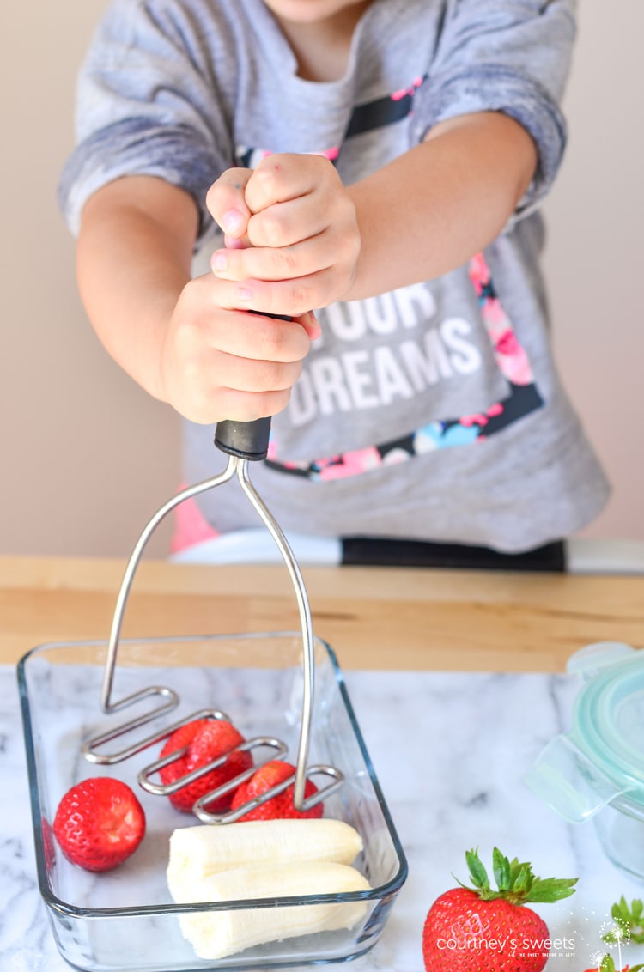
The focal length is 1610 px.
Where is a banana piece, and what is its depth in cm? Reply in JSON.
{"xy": [266, 920], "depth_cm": 68.5}
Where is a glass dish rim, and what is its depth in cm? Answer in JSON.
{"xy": [197, 905], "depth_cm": 67.2}
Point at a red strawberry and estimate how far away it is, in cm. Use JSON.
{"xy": [99, 823], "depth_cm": 74.1}
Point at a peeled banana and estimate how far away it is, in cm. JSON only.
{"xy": [264, 877], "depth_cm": 71.5}
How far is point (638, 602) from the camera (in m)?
1.08
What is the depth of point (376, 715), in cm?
91.6
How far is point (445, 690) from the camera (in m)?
0.95
